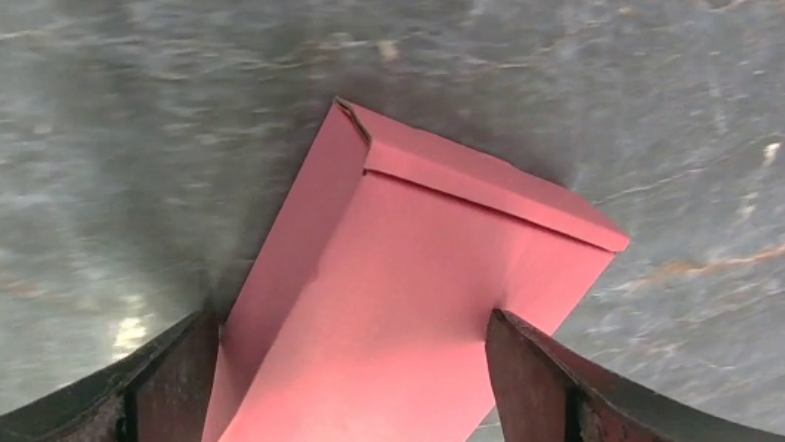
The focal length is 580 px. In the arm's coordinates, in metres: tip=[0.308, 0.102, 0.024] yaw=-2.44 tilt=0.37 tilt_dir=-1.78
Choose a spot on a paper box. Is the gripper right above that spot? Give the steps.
Paper box: pixel (405, 281)
Spot straight below the gripper: (349, 322)
Offset right in the image ~ 0.010 m
Offset up in the image ~ 0.020 m
Image right, in the arm's axes = (cos(yaw), sin(yaw)) = (cos(-2.44), sin(-2.44)) = (-0.764, -0.645)
Image up, in the arm's axes = (-sin(yaw), cos(yaw)) = (0.645, -0.764)
Move = offset right * image right + offset up * image up = 0.010 * (-0.764, -0.645) + 0.020 * (0.645, -0.764) = (0.005, -0.022) m
New position = tip + move = (0.308, 0.102) + (0.005, -0.022) = (0.313, 0.080) m
Length of the move = sqrt(0.005**2 + (-0.022)**2) = 0.023 m
Lined up (within 0.02 m)? 0.023 >= 0.02, so no
